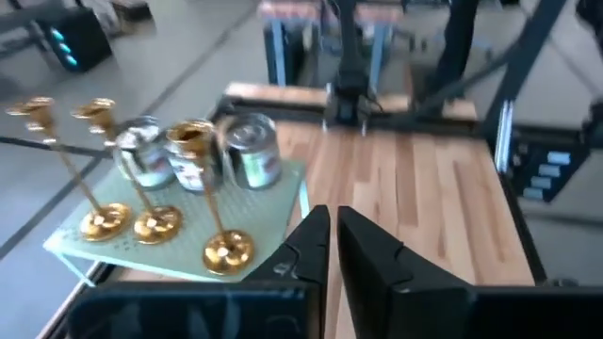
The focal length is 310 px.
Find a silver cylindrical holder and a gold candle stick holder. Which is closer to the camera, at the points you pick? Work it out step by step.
Silver cylindrical holder: at (505, 122), depth ≈ 70.5 cm
Gold candle stick holder: at (229, 246), depth ≈ 39.1 cm
Compare the depths: 39.1 < 70.5
Closer: gold candle stick holder
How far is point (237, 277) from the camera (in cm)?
36.9
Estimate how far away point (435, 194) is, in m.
0.660
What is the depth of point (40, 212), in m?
1.691
